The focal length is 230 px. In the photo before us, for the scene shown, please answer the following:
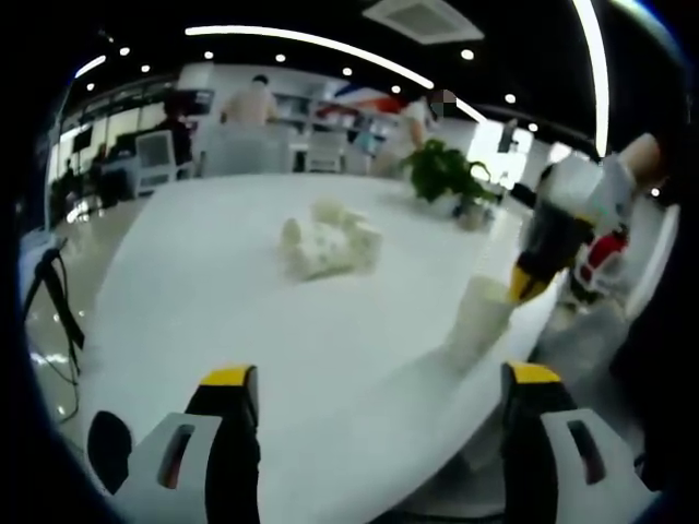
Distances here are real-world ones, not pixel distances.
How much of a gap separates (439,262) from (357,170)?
2440mm

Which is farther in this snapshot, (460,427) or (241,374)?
(460,427)

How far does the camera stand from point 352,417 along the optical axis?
0.646ft

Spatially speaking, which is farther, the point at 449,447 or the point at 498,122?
the point at 498,122

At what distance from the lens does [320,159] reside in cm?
266.4

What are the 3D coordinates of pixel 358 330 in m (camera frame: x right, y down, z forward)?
(-0.021, 0.083, 0.306)

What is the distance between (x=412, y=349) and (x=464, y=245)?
1.639 ft

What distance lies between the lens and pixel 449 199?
86.8cm

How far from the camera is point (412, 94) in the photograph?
15.452 feet

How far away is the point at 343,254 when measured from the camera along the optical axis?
0.385 m

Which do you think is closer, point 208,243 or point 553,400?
point 553,400

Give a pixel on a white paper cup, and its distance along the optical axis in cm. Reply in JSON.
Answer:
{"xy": [478, 320], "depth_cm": 23.5}

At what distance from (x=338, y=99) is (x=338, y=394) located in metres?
5.564

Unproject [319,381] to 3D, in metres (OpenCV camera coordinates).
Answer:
(-0.059, 0.122, 0.225)

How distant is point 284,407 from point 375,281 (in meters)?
0.272

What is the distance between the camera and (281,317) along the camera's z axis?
0.954 feet

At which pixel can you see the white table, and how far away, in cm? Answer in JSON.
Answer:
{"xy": [220, 295], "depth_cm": 28.8}

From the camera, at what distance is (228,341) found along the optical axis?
0.759 feet

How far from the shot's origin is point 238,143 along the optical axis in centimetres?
85.7

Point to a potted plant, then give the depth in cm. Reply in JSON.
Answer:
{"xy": [442, 170], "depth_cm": 75.0}
